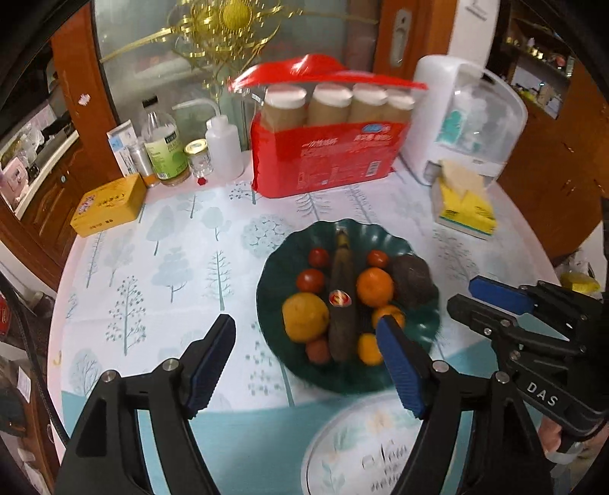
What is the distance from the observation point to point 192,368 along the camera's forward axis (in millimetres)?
72

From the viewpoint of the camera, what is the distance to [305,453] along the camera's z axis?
0.197 meters

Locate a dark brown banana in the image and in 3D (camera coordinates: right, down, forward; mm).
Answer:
(341, 304), at (44, 53, 261)

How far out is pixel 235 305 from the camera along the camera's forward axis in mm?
296

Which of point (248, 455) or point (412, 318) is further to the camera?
point (412, 318)

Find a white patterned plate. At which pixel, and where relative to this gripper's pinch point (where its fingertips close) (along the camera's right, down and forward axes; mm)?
(365,449), offset (73, 188, 69)

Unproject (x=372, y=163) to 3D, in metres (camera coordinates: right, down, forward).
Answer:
(0.127, -0.175, 0.394)

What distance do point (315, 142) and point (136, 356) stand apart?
0.398 metres

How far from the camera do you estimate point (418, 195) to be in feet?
1.421

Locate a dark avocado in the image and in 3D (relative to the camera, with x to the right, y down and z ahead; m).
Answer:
(412,280), at (0.133, 0.026, 0.261)

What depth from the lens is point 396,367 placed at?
8.7 centimetres

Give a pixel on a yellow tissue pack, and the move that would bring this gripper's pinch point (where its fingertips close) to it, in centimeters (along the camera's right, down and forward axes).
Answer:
[464,201], offset (29.6, -13.9, 21.7)

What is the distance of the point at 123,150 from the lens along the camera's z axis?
0.364 metres

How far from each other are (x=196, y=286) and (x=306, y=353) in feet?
0.582

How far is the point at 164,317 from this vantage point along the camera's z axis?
0.278 metres

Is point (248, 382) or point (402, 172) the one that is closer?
point (248, 382)

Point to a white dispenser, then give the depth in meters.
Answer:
[468,118], 0.359 meters

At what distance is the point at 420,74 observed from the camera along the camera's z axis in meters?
0.313

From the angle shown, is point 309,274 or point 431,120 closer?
point 309,274

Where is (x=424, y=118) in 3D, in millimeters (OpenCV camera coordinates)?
(235, -271, 351)

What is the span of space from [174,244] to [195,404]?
34.2 cm

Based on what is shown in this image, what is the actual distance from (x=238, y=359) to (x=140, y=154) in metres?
0.432

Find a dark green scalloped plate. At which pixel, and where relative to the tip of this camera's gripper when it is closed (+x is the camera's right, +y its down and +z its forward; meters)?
[418, 324], offset (0.154, 0.053, 0.145)
